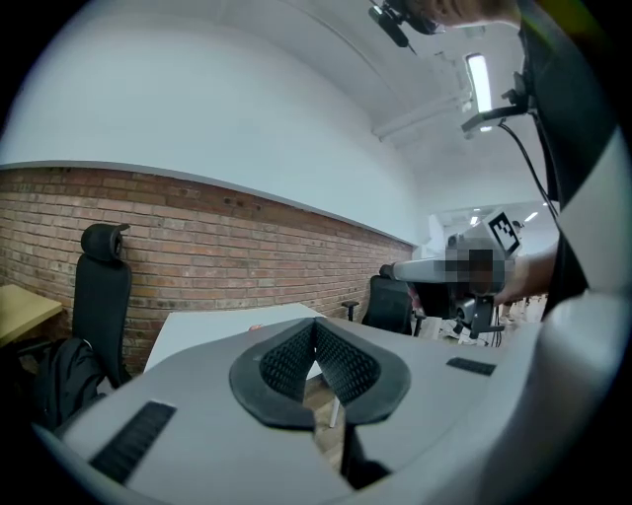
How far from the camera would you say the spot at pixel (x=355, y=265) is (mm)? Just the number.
1480
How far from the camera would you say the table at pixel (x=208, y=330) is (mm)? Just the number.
492
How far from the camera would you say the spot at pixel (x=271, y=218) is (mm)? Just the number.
906
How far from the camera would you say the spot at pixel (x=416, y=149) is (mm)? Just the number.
2133
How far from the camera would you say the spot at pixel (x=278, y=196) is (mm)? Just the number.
807
